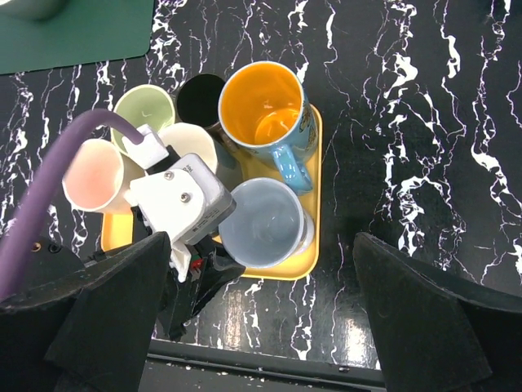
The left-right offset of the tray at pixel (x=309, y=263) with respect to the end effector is 2 inches right.
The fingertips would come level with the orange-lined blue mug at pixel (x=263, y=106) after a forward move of 10 inches.
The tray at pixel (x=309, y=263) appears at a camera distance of 15 inches.
